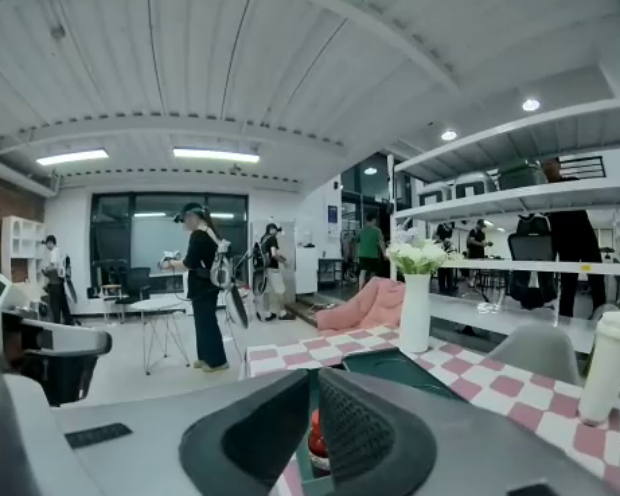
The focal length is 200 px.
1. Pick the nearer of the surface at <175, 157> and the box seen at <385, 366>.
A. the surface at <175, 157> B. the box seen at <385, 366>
B. the box seen at <385, 366>
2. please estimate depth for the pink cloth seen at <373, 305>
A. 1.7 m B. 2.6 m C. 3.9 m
A. 1.7 m
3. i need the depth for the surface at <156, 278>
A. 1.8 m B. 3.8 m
B. 3.8 m
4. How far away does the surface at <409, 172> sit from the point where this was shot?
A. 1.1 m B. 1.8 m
B. 1.8 m
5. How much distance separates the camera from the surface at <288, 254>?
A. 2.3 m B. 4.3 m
B. 4.3 m
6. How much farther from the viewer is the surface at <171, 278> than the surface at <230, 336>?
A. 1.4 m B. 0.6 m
A. 1.4 m
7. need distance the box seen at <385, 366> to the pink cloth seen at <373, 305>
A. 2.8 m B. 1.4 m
B. 1.4 m
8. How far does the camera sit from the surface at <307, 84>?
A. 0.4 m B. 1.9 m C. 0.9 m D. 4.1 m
B. 1.9 m
